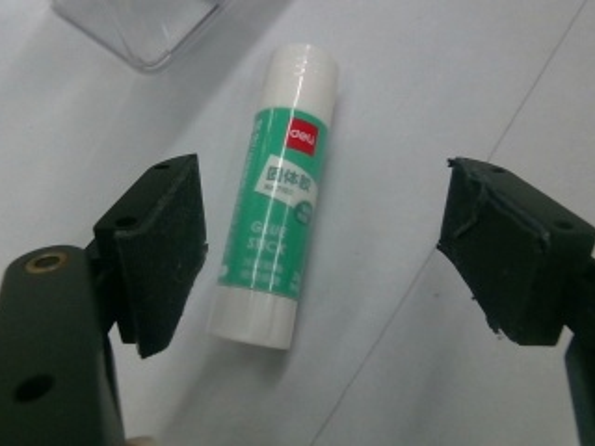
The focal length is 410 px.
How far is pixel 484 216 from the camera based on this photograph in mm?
92

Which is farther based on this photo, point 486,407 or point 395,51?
point 395,51

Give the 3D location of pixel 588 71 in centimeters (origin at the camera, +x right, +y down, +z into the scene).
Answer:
(11.7, -6.1, 16.2)

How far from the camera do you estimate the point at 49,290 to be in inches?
2.66

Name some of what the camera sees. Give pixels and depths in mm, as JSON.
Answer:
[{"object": "green label", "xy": [279, 199], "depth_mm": 118}]

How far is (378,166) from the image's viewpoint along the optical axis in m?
0.148

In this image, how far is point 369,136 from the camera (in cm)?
15.2

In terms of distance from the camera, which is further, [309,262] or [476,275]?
[309,262]

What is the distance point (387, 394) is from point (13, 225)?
0.456 feet

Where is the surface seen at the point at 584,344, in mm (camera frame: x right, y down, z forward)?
(51, 22, 71)

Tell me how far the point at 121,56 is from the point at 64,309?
0.129 meters

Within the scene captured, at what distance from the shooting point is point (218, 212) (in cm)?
14.3

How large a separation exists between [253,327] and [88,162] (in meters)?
0.091

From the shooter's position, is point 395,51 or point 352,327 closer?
point 352,327

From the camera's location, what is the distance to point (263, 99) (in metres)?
0.131

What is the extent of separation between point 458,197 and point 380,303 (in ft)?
0.157

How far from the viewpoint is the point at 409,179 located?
0.482 ft

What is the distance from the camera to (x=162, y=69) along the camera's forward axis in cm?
15.8
